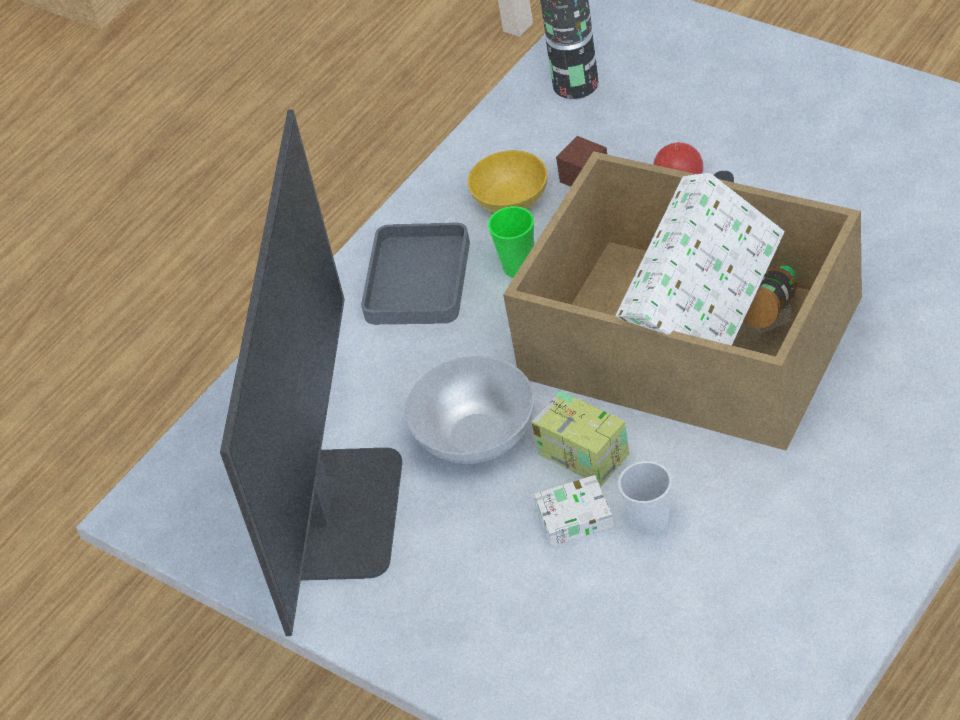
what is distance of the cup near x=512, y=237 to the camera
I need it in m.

3.07 meters.

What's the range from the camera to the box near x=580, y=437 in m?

2.83 meters.

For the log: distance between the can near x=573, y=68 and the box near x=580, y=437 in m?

0.76 meters.

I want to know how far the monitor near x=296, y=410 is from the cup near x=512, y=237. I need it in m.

0.54 meters.

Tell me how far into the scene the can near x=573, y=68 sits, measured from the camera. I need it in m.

3.34 meters.

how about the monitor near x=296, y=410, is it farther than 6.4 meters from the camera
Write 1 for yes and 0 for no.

0

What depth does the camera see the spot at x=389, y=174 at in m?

4.26 meters.

